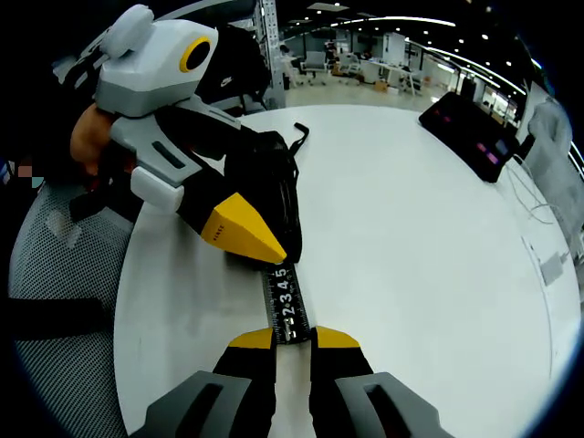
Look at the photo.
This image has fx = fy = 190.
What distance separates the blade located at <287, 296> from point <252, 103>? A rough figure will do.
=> 43 inches
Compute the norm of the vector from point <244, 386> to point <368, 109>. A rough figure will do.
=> 20 inches
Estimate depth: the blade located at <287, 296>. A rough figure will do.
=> 5 inches
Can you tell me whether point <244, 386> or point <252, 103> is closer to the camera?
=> point <244, 386>
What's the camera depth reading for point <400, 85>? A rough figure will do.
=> 103 inches
